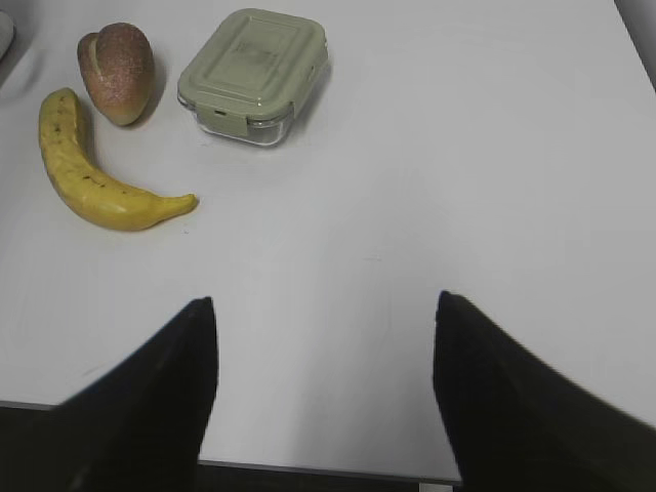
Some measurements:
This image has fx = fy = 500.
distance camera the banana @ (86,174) That's 391 mm.
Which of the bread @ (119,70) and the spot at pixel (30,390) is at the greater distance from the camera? The bread @ (119,70) is the more distant one.
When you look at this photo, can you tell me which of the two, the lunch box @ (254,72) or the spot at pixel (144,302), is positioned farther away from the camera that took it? The lunch box @ (254,72) sits farther back.
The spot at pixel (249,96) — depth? It's about 413 mm away.
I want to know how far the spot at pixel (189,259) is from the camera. Roughly 390 mm from the viewpoint.
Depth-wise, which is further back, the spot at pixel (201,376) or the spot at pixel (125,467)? The spot at pixel (201,376) is deeper.
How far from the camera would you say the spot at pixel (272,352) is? It's about 349 mm away.
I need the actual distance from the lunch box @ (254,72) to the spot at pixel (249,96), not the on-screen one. approx 32 mm
